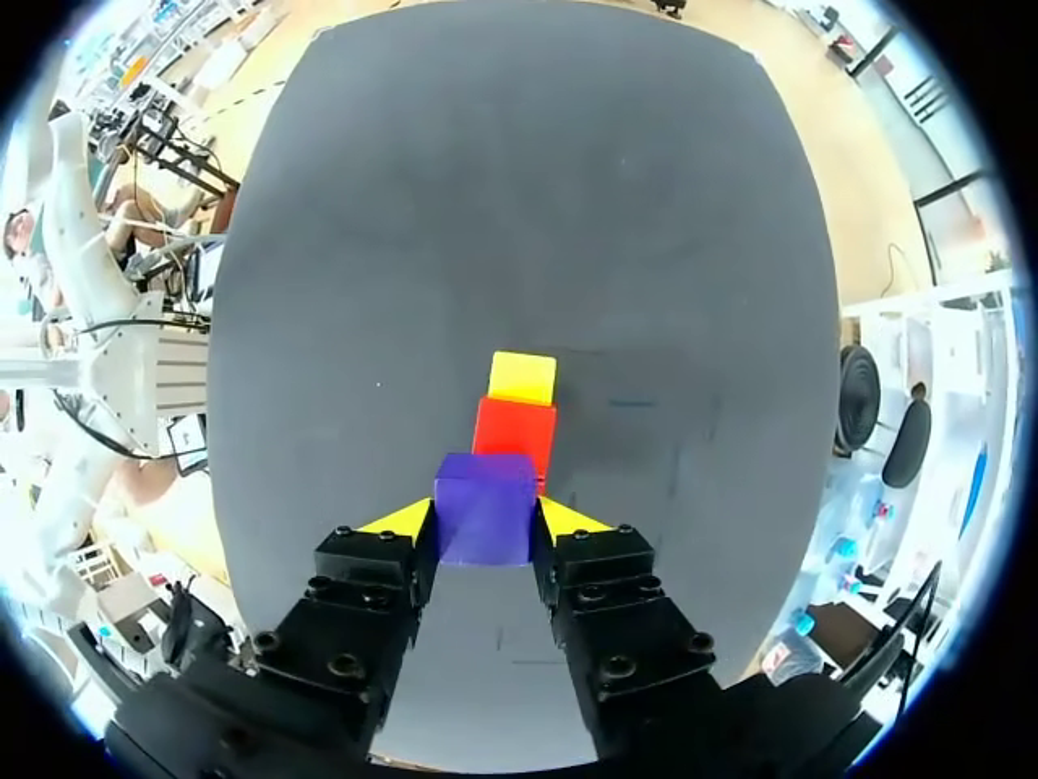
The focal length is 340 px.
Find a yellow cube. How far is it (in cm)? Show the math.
Position in the image: (521, 377)
Opposite edges: (491, 374), (553, 381)
Apparent span = sqrt((553 - 491)^2 + (381 - 374)^2) = 62 px
True span: about 3.0 cm
Distance from the camera = focal length * true span / apparent span = 340 * 3.0 / 62 = 16.5 cm
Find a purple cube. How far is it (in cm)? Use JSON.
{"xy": [484, 494], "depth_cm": 9.1}
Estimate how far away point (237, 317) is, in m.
0.271
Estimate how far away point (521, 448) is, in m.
0.133
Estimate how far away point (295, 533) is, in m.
0.269
